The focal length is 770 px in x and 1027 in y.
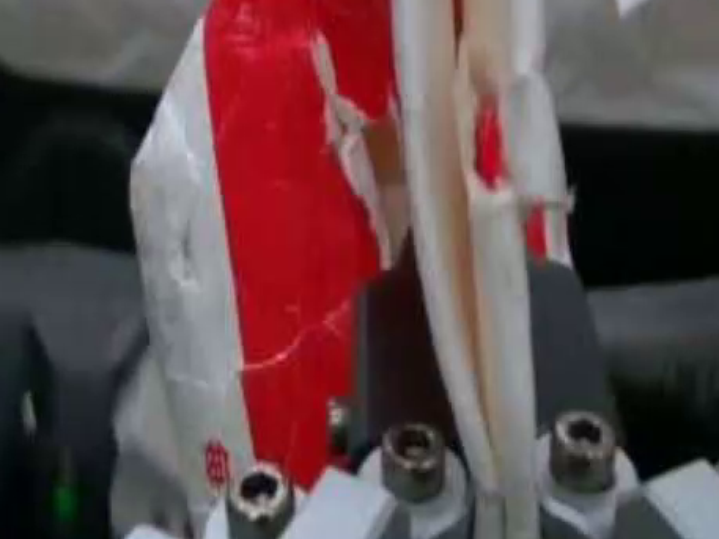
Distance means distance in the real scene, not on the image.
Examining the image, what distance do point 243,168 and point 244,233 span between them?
0.011 meters

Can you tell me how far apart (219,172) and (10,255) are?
522mm

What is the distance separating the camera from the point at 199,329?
0.185 metres

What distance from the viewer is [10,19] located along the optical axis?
505mm

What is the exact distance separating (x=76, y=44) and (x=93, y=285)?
0.166 metres

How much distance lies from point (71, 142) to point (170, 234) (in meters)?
0.447

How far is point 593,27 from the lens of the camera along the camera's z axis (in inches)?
22.09

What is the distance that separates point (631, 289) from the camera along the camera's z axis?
28.63 inches

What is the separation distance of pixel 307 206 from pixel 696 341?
64.9 centimetres

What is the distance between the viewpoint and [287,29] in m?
0.163

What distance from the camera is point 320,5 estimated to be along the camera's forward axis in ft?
0.511

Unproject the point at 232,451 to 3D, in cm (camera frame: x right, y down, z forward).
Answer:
(-3.0, 3.2, 18.3)

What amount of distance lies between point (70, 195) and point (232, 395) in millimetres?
488

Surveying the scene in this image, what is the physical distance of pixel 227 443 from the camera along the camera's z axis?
0.183 m

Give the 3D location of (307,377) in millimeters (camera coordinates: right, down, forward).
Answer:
(-11, 18, 167)

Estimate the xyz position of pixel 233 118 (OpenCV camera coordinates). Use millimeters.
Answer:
(-28, -26, 174)

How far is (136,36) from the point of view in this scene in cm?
53.2

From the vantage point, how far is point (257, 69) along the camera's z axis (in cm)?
16.9
